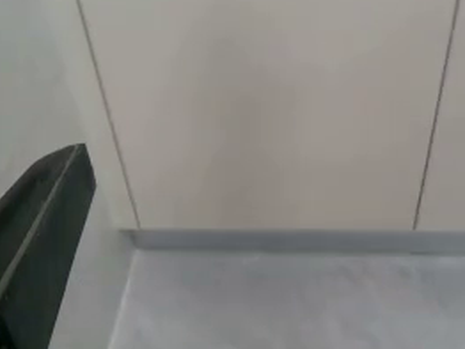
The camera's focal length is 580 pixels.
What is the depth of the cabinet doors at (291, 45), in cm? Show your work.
True size ≈ 37.9 cm
Endpoints: (91, 45), (446, 45)
Size in the image = 446 - 91 = 355 px
Depth = focal length · true size / size in the image = 580 · 37.9 / 355 = 61.9 cm
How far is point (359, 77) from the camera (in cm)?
63.7
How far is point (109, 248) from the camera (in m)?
0.815
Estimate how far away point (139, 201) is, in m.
0.789
